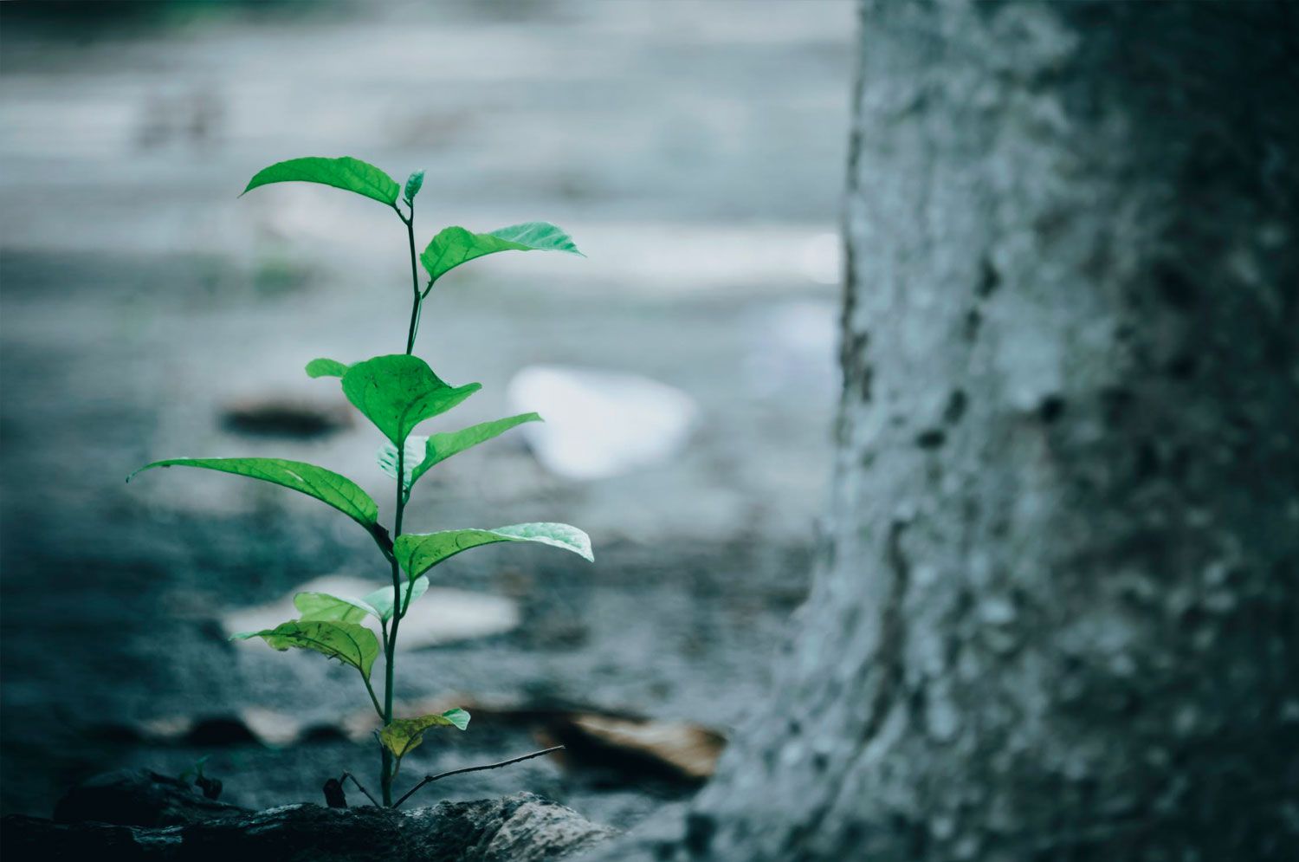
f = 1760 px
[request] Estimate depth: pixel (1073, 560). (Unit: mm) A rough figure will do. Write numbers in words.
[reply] Five hundred fifty-seven millimetres
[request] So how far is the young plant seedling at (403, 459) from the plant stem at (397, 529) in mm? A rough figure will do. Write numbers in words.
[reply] Twenty-seven millimetres
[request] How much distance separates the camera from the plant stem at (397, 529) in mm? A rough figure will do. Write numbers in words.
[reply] Six hundred sixty-seven millimetres
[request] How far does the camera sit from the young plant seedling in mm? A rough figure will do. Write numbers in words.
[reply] Six hundred sixty-four millimetres
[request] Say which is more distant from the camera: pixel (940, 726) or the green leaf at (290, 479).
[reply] The green leaf at (290, 479)
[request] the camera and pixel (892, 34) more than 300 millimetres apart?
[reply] Yes
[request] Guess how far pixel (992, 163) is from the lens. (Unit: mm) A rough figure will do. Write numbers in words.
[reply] Five hundred sixty-seven millimetres
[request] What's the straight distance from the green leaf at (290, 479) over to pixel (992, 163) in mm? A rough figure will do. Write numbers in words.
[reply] Two hundred eighty-three millimetres
